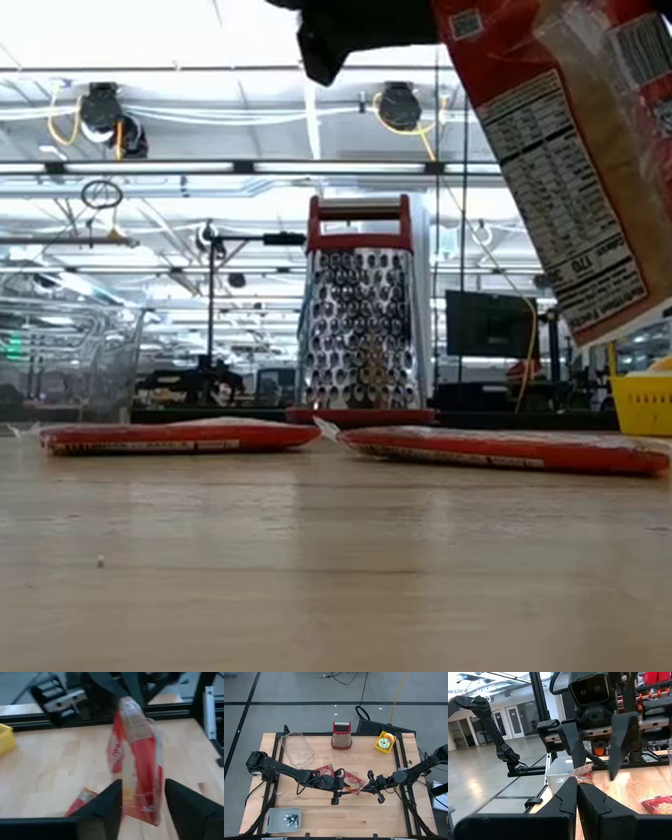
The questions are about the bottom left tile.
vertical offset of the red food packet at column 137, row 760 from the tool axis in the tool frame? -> 1.5 centimeters up.
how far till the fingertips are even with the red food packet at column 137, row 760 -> 0.9 centimeters.
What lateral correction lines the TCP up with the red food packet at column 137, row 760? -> 0.4 centimeters to the left.
